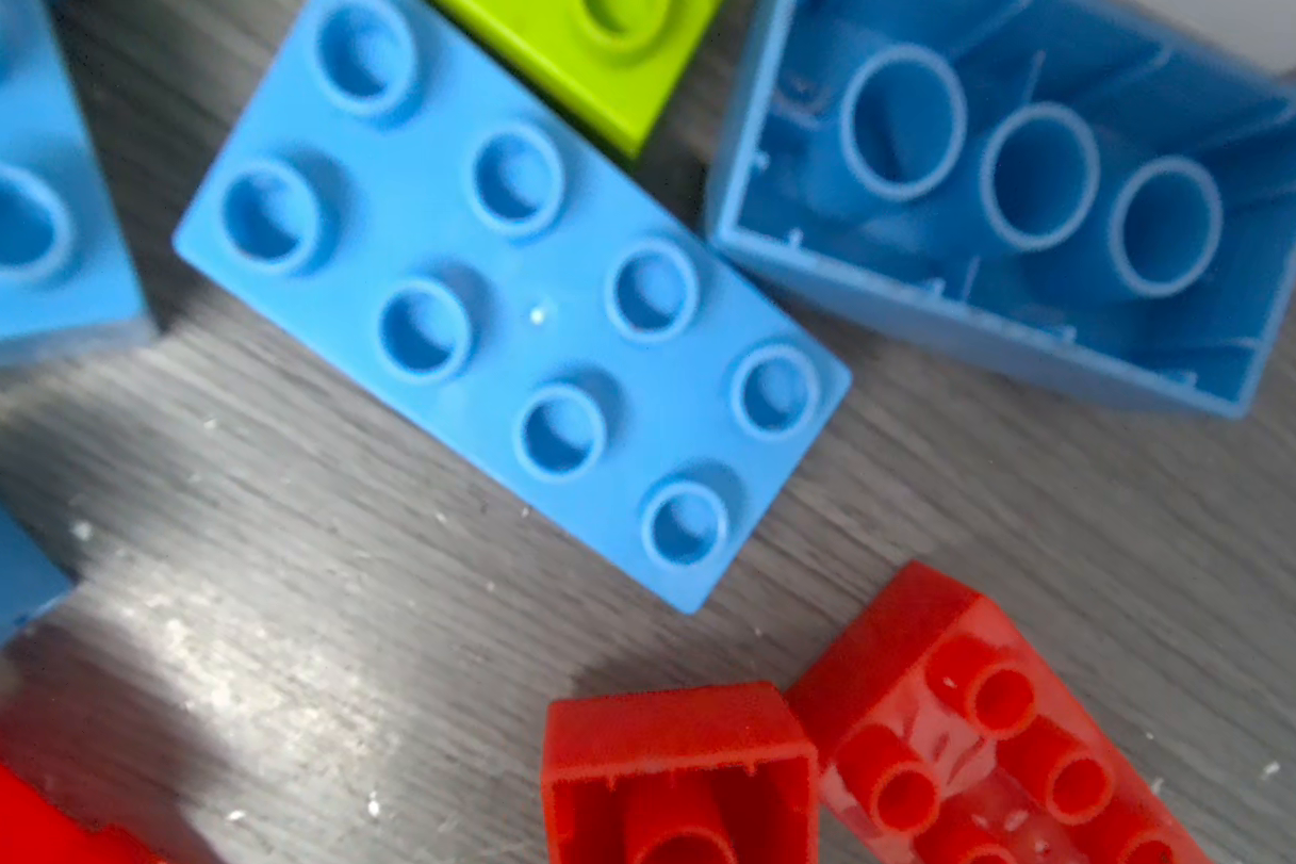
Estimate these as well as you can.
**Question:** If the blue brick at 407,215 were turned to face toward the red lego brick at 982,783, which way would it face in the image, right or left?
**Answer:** Right.

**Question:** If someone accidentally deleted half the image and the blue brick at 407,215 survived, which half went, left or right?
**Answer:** Right.

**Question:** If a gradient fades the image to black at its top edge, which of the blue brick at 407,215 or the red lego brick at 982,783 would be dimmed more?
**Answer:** The blue brick.

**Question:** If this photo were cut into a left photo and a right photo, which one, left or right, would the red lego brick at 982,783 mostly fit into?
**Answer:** Right.

